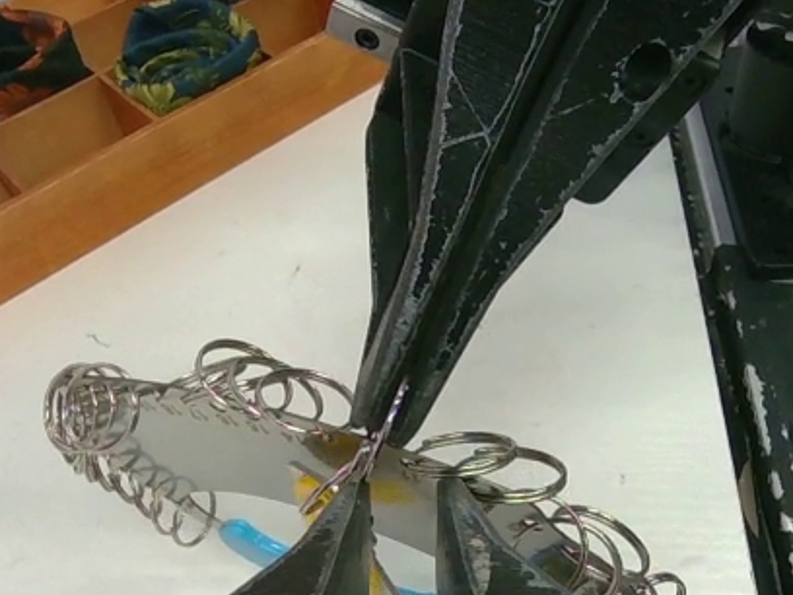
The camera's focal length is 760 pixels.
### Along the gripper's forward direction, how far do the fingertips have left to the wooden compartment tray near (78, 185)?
Only counting the approach direction, the wooden compartment tray near (78, 185) is forward of the fingertip plane by 27.6 cm.

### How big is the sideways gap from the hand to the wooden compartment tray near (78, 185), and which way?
The TCP must translate sideways to align with the wooden compartment tray near (78, 185), by 17.9 cm left.

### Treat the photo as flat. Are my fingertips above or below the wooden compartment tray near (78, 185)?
In the photo, the fingertips are below the wooden compartment tray near (78, 185).

